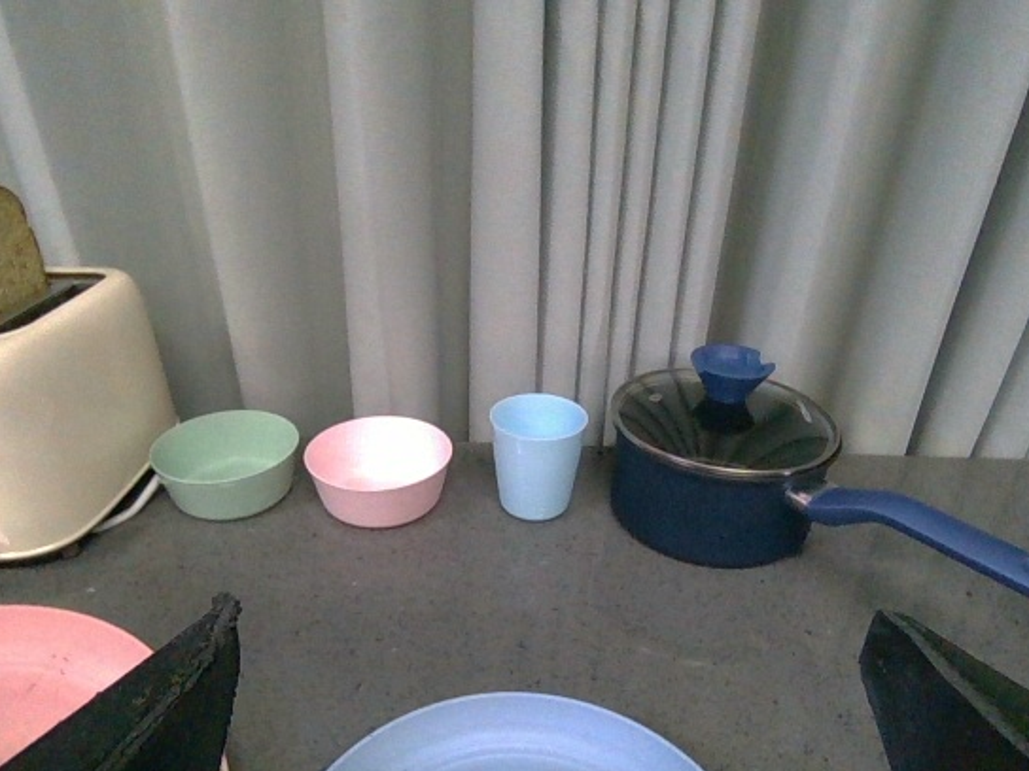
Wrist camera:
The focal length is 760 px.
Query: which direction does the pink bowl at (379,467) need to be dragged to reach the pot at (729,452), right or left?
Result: Right.
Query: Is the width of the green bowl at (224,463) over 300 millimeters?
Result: No.
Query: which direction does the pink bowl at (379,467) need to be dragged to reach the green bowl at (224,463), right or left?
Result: Left.
